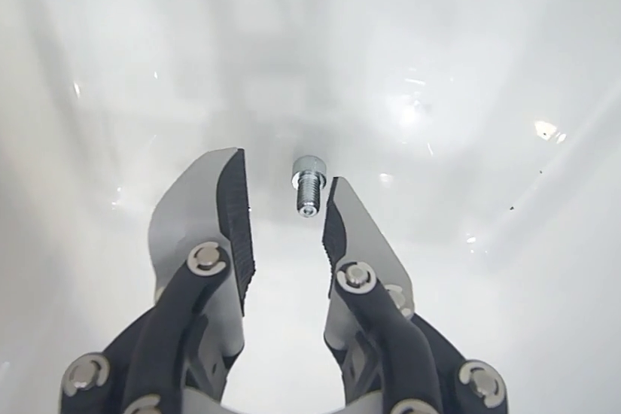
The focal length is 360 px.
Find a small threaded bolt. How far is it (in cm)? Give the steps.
Location: (308, 181)
Opposite edges: (309, 156), (309, 217)
Size in the image = 217 - 156 = 61 px
Actual size ≈ 2.2 cm
Distance from the camera = focal length · actual size / size in the image = 360 · 2.2 / 61 = 13.0 cm
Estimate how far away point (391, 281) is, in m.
0.090
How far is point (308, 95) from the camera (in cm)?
11.3
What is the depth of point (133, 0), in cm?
9.5
